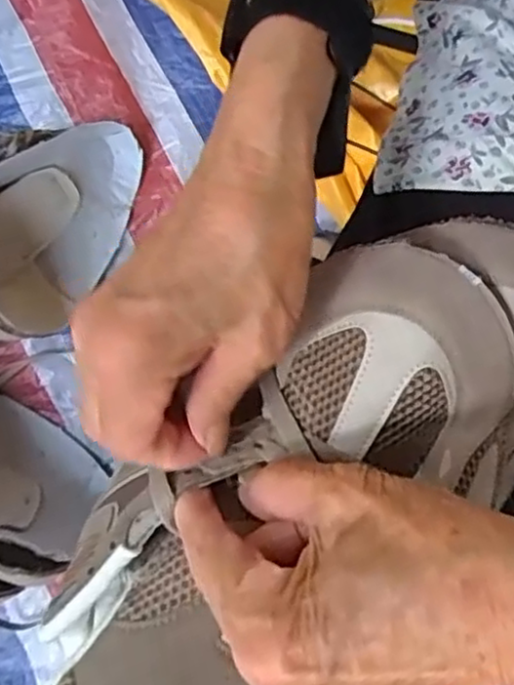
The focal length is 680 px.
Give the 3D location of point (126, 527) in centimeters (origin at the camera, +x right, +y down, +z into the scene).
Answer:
(-5.0, 6.9, 29.3)

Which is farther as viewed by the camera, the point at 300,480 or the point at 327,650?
the point at 300,480

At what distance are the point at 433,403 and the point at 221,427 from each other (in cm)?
8.3

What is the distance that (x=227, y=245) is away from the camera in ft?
0.733

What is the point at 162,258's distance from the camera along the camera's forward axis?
0.750 ft

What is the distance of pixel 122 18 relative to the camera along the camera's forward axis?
762 millimetres

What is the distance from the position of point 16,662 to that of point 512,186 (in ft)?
2.325

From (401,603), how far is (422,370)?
85 millimetres

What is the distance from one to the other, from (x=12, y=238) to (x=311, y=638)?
596 millimetres

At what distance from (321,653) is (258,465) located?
0.086m

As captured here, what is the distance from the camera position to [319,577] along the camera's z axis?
0.736ft

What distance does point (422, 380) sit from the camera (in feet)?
0.875

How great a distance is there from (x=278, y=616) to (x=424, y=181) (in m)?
0.196

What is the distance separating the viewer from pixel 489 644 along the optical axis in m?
0.209

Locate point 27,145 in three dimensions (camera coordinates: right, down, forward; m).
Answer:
(-0.222, -0.193, 0.652)

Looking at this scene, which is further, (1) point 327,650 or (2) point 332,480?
(2) point 332,480

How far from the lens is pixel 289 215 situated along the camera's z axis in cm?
22.8

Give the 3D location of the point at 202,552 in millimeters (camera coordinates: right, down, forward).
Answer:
(-18, 69, 255)

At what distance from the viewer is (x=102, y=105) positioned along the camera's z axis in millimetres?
753

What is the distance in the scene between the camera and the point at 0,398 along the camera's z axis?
0.781 metres
